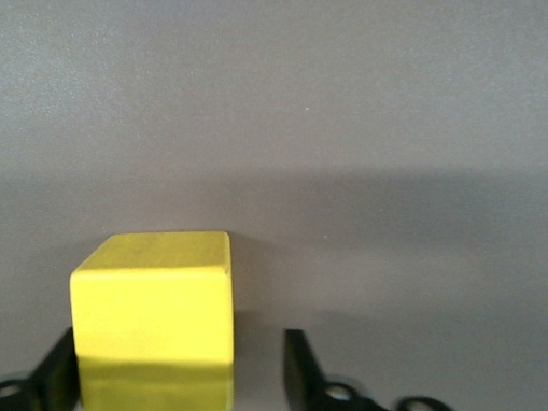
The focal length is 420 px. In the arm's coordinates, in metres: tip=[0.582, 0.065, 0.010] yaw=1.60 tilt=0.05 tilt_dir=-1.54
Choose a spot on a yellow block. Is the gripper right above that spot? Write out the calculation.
Yellow block: at (156, 312)
Spot straight below the gripper: (189, 346)
Gap right in the image ≈ -0.005 m
Gap up in the image ≈ 0.028 m
Image right, in the arm's axes = (cos(yaw), sin(yaw)) = (cos(1.60), sin(1.60)) = (-0.029, 1.000)
Image up, in the arm's axes = (-sin(yaw), cos(yaw)) = (-1.000, -0.029)
Move = gap right · image right + gap up · image up = -0.005 · (-0.029, 1.000) + 0.028 · (-1.000, -0.029) = (-0.028, -0.006) m
Goal = tip + move = (0.582, 0.065) + (-0.028, -0.006) = (0.554, 0.059) m
Length of the move = √((-0.028)² + (-0.006)²) = 0.029 m
Lined up (within 0.02 m)? 0.029 ≥ 0.02, so no
